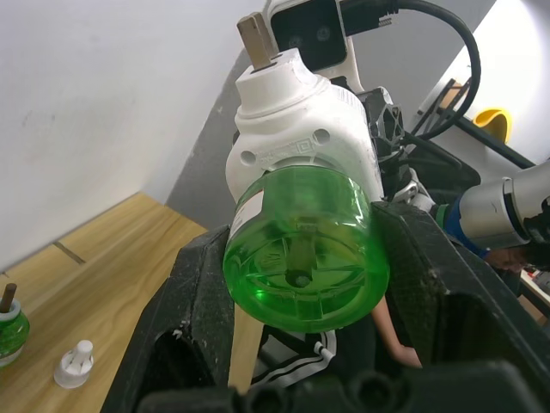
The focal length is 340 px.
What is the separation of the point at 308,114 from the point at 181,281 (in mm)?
68

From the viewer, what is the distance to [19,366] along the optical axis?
0.267 metres

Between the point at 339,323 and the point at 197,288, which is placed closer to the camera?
the point at 197,288

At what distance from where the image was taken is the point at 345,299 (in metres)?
0.095

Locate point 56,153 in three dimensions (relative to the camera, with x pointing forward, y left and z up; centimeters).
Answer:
(33.9, 22.7, 5.4)

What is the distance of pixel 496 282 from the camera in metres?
0.064

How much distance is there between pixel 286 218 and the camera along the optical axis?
83mm

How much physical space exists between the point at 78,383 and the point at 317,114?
0.294m

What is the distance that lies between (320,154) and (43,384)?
29.7 centimetres

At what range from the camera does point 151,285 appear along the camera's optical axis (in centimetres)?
40.0

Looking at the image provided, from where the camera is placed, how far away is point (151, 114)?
50.0cm

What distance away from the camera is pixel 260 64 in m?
0.124

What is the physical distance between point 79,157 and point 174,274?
14.98 inches

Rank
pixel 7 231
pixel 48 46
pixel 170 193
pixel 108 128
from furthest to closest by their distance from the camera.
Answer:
1. pixel 170 193
2. pixel 108 128
3. pixel 7 231
4. pixel 48 46

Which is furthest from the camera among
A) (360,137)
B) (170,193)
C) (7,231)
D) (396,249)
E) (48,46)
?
(170,193)

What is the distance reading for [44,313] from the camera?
309 mm

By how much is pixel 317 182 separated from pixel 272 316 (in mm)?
40

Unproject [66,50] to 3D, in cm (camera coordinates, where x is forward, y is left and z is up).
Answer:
(27.5, 17.6, 13.0)

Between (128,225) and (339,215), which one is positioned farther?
(128,225)

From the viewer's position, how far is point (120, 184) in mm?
537

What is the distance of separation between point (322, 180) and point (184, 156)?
2.320 ft

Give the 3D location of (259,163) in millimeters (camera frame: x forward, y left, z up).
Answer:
(119, 6, 15)

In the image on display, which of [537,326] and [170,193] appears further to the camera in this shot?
[170,193]
